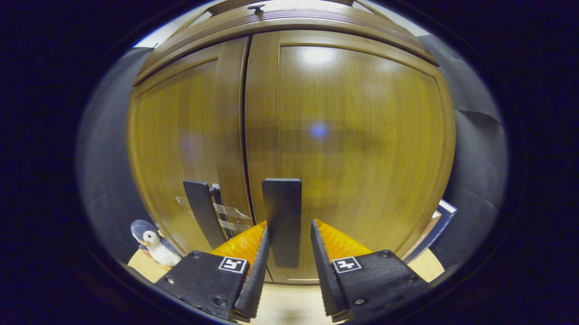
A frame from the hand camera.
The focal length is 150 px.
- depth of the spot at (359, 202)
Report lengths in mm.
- Approx. 141 mm
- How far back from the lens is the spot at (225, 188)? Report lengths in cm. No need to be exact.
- Approx. 15 cm
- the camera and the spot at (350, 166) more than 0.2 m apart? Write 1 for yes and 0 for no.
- 0
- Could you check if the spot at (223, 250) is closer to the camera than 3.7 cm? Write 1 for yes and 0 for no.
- 0
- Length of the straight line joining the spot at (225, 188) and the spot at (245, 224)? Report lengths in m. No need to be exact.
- Approx. 0.06 m
